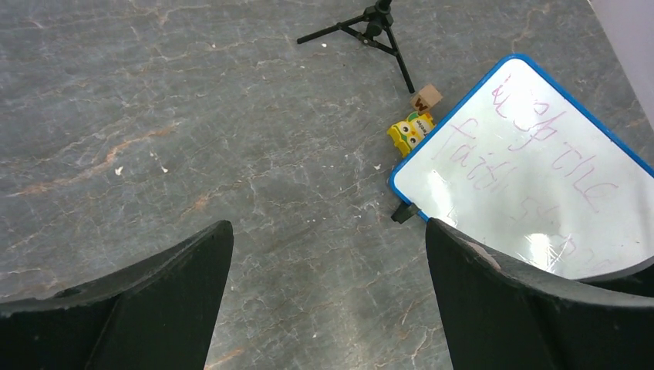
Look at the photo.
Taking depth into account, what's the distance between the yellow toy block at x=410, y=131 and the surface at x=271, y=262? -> around 10.2 inches
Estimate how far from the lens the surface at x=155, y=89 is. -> around 16.1 inches
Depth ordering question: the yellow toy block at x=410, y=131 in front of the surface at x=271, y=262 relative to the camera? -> no
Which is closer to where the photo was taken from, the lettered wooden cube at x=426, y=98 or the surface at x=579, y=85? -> the lettered wooden cube at x=426, y=98
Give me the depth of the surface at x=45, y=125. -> around 14.4 inches
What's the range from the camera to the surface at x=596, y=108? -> around 24.3 inches
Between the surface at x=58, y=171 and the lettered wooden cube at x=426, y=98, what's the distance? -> around 18.2 inches
